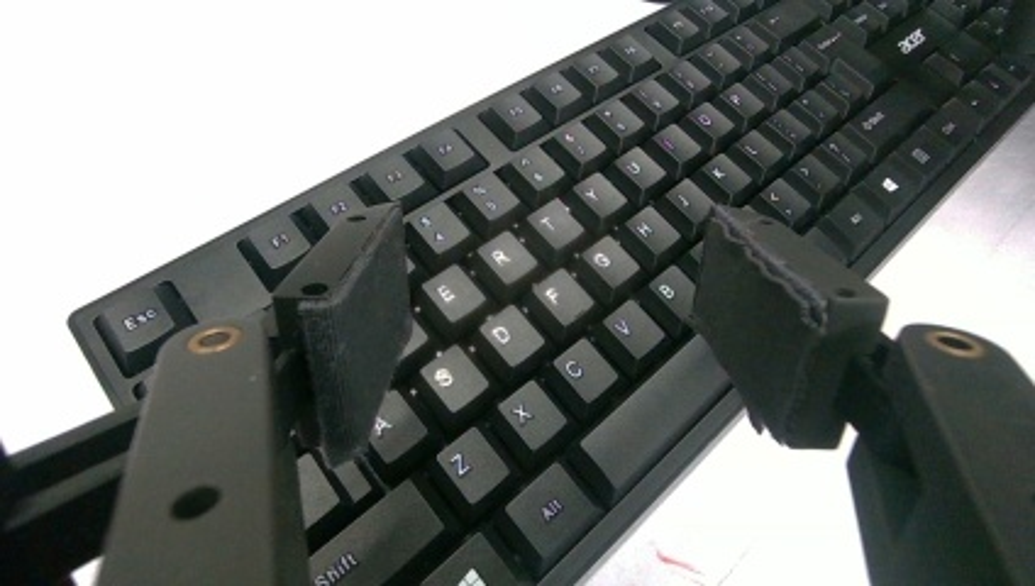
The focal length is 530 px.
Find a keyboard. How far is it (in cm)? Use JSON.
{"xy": [814, 111], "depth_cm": 19.6}
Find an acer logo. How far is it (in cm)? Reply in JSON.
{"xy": [914, 40], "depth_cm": 23.3}
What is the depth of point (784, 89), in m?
0.198
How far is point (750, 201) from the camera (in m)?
0.177
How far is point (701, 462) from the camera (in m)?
0.151
